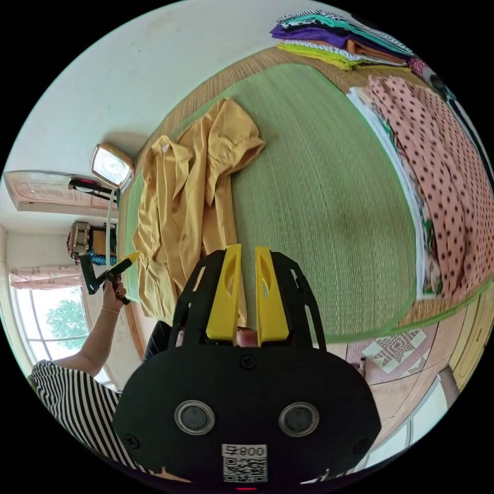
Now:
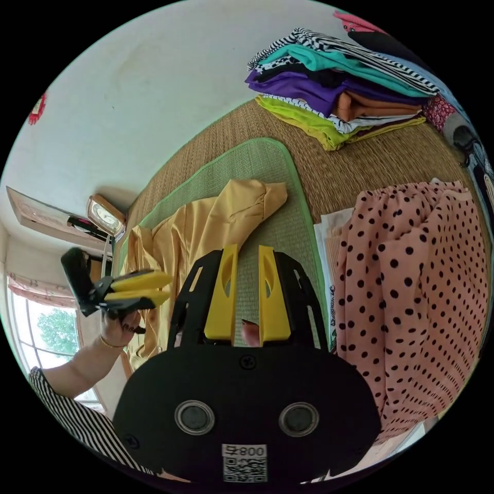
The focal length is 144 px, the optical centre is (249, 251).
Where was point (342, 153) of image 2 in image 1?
[354, 72]
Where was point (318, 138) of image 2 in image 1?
[335, 64]
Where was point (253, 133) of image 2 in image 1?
[281, 62]
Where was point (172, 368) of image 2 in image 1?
on the gripper
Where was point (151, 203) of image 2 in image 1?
[169, 130]
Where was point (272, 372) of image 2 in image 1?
on the gripper
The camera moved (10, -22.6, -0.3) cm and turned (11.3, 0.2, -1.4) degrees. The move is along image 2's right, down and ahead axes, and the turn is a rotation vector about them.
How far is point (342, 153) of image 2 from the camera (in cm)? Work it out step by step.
Match in image 1: (354, 72)
Lens distortion: too large to triangulate
Estimated depth ~ 18.8 cm
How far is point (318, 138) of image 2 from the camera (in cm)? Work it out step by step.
Match in image 1: (335, 64)
Lens distortion: too large to triangulate
Estimated depth ~ 20.6 cm
